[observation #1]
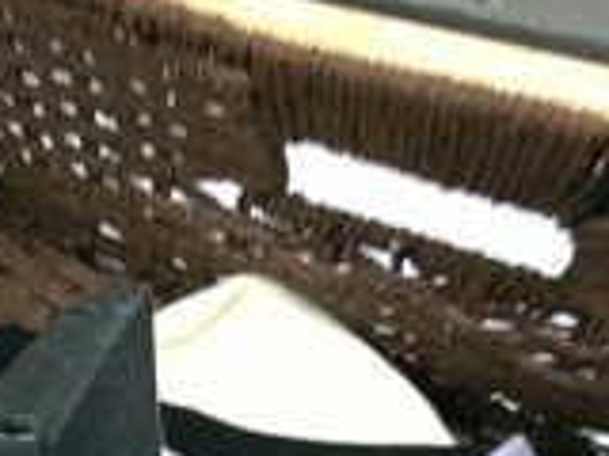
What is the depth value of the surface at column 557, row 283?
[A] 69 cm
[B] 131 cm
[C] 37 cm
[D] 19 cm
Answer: [D]
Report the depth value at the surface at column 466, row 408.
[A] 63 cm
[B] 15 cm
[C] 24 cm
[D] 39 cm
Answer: [C]
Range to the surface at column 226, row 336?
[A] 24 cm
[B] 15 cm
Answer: [A]
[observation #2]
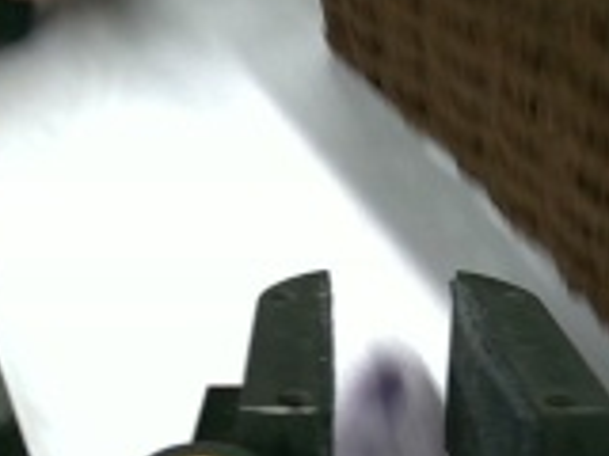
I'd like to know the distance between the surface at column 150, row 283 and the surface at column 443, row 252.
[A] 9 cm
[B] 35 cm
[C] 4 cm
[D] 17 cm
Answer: [A]
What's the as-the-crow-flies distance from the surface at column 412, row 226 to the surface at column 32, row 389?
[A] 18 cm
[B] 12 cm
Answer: [B]
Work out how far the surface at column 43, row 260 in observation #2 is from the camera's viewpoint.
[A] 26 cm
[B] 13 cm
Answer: [A]
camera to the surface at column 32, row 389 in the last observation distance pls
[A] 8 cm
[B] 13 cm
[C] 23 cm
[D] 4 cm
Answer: [C]
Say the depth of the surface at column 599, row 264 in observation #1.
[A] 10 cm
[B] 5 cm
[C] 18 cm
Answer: [C]
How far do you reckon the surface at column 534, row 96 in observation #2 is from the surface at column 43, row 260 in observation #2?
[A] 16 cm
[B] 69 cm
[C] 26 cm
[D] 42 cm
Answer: [A]
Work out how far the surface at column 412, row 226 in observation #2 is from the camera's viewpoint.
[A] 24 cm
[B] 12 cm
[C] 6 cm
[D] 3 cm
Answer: [A]
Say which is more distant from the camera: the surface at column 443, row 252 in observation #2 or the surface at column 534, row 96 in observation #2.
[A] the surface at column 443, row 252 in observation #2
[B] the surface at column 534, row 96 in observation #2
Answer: [A]
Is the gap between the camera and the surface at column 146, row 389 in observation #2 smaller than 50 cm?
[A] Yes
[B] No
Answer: [A]
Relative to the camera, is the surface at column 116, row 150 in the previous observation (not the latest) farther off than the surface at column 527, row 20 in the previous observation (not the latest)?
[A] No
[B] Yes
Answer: [A]
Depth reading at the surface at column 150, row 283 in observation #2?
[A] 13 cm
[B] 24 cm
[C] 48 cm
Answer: [B]
